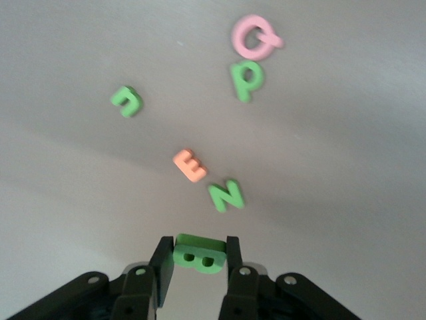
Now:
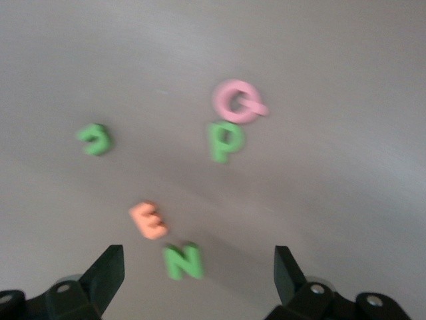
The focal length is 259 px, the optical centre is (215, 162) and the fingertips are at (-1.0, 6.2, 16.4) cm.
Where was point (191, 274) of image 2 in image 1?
[235, 205]
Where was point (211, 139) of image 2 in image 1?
[234, 81]
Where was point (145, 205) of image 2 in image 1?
[184, 153]
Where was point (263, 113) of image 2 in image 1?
[279, 45]
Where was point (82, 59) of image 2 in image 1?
[97, 26]
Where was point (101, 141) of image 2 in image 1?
[133, 102]
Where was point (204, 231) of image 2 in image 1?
[239, 166]
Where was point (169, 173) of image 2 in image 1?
[199, 120]
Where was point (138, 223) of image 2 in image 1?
[181, 169]
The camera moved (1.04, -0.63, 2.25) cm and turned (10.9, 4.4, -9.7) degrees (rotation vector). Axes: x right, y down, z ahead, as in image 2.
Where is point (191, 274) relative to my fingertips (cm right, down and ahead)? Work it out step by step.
Match in image 1: (235, 205)
Lens distortion: small, but there's too little parallax to triangulate reliably
Estimated depth: about 24.8 cm
Right of the camera = (x - centre x) * depth / focal length = (191 - 215) * 24.8 / 259 = -2.3 cm
Down from the camera = (y - centre y) * depth / focal length = (274 - 162) * 24.8 / 259 = 10.7 cm
Offset = (right, down, depth) - fingertips = (-2.3, 10.7, 24.8) - (-1.0, 6.2, 16.4) = (-1.3, 4.5, 8.4) cm
Between the fingers? no
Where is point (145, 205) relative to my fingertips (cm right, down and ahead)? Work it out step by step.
Match in image 1: (184, 153)
Lens distortion: small
With the camera's turn undone = (184, 153) rotated by (-10.9, -4.4, 9.7) degrees = (161, 196)
Parallax in x = 161 - 145 = 16 px
Pixels from centre = 161 - 215 = -54 px
Depth = (focal length * move right - pixels from centre * move ahead) / parallax = (259 * 1.04 - (-54) * 2.25) / 16 = (269.36 - (-121.5)) / 16 = 390.86 / 16 = 24.4 cm
Right of the camera = (x - centre x) * depth / focal length = (145 - 215) * 24.4 / 259 = -6.6 cm
Down from the camera = (y - centre y) * depth / focal length = (205 - 162) * 24.4 / 259 = 4.1 cm
Offset = (right, down, depth) - fingertips = (-6.6, 4.1, 24.4) - (-1.0, 6.2, 16.4) = (-5.6, -2.1, 8.0) cm
Between the fingers? no
